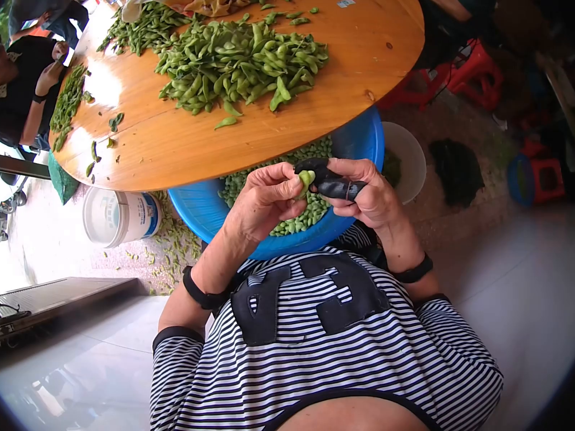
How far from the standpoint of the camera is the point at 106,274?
40.49 inches

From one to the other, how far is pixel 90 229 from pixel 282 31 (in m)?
1.05

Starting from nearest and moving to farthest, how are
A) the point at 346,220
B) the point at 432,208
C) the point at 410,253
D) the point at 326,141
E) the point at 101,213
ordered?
the point at 410,253 < the point at 346,220 < the point at 326,141 < the point at 101,213 < the point at 432,208

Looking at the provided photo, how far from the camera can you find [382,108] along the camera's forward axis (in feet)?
3.28

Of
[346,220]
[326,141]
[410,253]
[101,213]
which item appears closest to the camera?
[410,253]

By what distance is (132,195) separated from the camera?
0.79 m

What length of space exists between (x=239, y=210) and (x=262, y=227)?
4.0cm

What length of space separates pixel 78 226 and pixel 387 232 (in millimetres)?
1660

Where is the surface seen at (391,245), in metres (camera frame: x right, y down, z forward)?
(0.150, 0.045, 0.290)

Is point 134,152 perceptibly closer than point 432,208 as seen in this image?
Yes

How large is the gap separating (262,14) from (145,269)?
1261mm

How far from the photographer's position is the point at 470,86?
2.675 feet

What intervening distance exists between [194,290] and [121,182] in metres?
0.23

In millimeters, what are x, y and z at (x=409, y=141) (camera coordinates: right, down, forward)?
(456, -265, 691)

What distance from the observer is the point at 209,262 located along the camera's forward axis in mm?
290

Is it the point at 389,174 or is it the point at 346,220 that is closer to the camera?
the point at 346,220

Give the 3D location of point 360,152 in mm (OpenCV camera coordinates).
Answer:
(135, -114, 378)

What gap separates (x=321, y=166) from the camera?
0.25 m

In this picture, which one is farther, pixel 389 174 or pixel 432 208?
pixel 432 208

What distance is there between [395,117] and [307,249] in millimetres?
1043

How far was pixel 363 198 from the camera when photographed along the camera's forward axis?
0.784 feet

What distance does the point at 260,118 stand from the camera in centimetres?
30.1

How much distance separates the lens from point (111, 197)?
83.5cm
